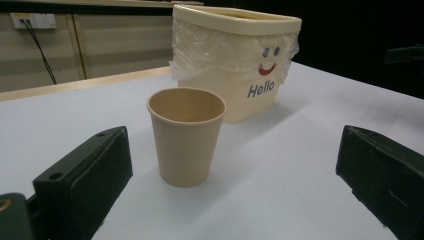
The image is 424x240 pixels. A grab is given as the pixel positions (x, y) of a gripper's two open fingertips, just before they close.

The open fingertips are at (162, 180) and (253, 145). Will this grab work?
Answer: No

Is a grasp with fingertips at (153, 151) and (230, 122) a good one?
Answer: Yes

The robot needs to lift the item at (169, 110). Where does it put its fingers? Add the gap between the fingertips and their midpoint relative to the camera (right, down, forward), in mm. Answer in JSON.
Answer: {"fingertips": [[141, 127], [232, 129]], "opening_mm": 90, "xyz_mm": [-24, 8, 215]}

